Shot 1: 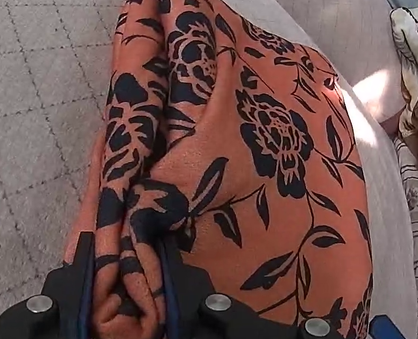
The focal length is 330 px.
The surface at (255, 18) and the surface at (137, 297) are 40.7 cm apart.
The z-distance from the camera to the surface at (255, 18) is 41.0 cm.
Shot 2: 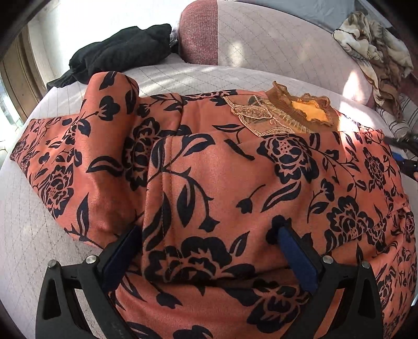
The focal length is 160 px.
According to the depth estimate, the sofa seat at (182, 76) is 25.6 cm from the camera.
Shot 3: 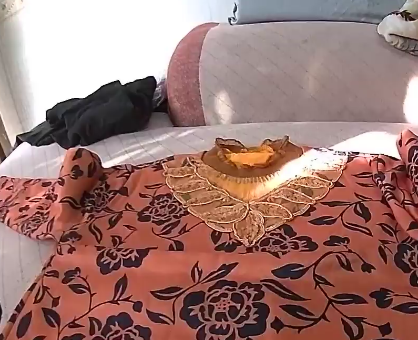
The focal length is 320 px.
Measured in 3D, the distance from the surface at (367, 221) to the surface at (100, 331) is 28.6 cm.
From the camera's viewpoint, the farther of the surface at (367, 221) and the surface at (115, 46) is the surface at (115, 46).
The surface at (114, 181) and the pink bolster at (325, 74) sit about 47.7 cm from each other.
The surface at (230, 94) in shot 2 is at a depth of 19.1 cm.
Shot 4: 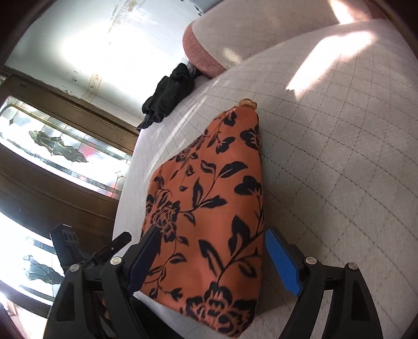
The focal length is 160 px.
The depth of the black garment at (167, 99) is 49.0 cm.
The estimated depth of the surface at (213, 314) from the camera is 11.2 cm.
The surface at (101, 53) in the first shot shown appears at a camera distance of 18.5 cm.
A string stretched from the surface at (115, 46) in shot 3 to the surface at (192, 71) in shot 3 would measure 45.6 cm.
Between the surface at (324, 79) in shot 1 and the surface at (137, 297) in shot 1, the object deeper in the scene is the surface at (324, 79) in shot 1.
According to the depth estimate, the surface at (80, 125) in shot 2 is 10.1 cm from the camera.
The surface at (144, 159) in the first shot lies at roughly 12.3 cm from the camera.
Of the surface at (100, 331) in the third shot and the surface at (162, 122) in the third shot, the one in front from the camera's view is the surface at (100, 331) in the third shot.
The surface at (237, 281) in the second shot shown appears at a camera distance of 9.2 cm.
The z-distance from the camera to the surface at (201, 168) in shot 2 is 10.5 cm.
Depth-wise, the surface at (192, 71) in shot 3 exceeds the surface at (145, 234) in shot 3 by 37.4 cm.
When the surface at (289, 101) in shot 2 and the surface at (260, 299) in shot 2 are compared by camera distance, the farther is the surface at (289, 101) in shot 2.
